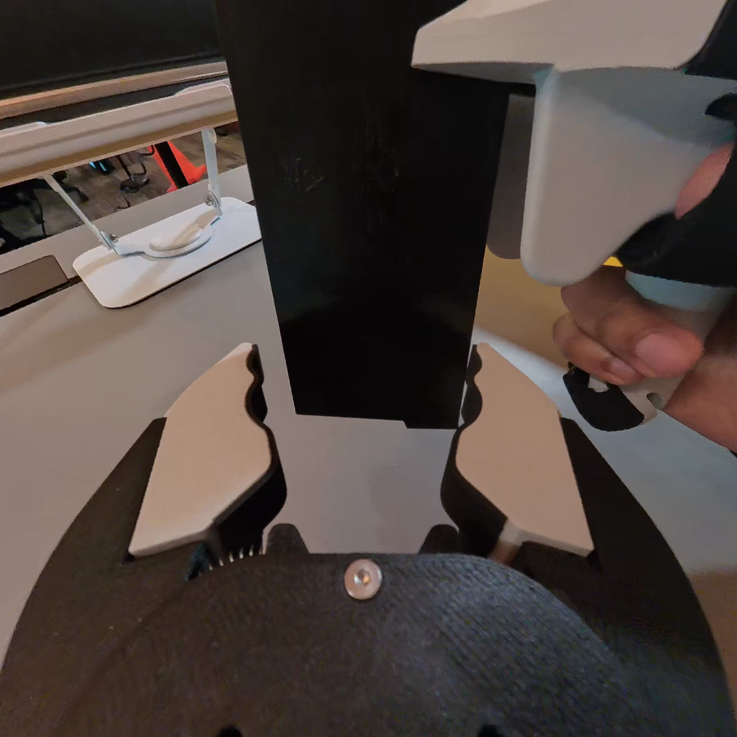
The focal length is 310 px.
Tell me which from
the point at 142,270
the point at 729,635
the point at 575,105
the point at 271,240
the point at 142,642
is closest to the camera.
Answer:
the point at 142,642

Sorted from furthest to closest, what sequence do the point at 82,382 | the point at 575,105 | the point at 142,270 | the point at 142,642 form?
the point at 142,270
the point at 82,382
the point at 575,105
the point at 142,642

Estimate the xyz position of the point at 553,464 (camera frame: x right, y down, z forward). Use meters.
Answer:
(0.044, 0.023, 0.074)

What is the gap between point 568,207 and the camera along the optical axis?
7.7cm

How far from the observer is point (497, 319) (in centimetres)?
26.1

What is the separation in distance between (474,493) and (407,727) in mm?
39

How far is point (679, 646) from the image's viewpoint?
0.151 ft

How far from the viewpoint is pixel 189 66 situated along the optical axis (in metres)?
0.258

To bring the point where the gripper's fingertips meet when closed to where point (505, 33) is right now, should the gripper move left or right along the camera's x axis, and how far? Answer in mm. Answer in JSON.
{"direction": "right", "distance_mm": 29}

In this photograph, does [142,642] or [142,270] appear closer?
[142,642]

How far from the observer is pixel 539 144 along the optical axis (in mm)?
72

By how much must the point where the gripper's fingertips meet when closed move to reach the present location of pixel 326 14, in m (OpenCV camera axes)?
(-0.009, -0.075, -0.071)

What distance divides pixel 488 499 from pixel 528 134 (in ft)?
0.356

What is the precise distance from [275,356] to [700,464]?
285 mm

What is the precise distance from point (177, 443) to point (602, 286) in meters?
0.146

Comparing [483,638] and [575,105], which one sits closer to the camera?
[483,638]

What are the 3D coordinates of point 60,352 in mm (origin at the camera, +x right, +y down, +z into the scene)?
(-282, -14, 283)

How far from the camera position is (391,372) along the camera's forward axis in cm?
12.4

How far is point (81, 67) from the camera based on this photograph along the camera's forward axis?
8.79 inches

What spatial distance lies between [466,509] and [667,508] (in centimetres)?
16.8

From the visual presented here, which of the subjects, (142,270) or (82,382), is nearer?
(82,382)

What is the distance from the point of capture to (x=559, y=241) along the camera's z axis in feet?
0.269

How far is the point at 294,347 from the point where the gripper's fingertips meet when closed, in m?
0.036

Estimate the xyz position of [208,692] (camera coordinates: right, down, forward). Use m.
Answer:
(-0.020, 0.041, 0.039)

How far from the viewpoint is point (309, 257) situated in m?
0.103

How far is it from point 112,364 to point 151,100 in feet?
0.702

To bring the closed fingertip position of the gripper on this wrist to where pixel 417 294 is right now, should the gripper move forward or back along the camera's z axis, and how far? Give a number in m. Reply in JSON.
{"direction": "back", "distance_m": 0.036}
